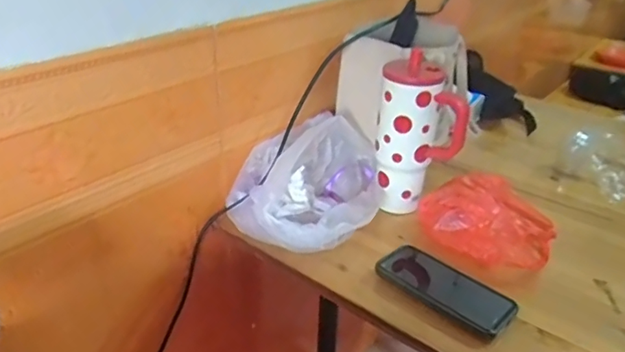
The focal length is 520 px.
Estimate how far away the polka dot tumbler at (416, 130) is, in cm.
73.9
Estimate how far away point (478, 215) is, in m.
0.718
